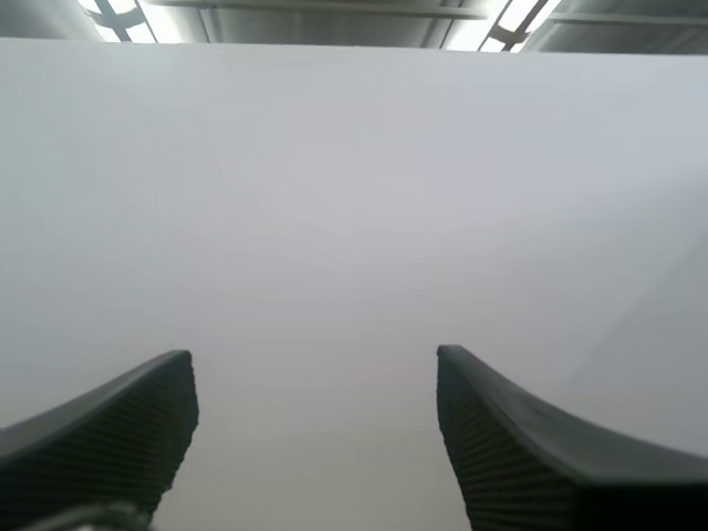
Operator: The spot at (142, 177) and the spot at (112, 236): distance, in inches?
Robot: Somewhere around 3.1 inches.
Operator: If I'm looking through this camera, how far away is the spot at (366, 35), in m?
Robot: Around 2.338 metres.
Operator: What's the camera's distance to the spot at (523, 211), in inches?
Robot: 22.3 inches or so.
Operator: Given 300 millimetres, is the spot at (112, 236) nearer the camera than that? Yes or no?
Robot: no
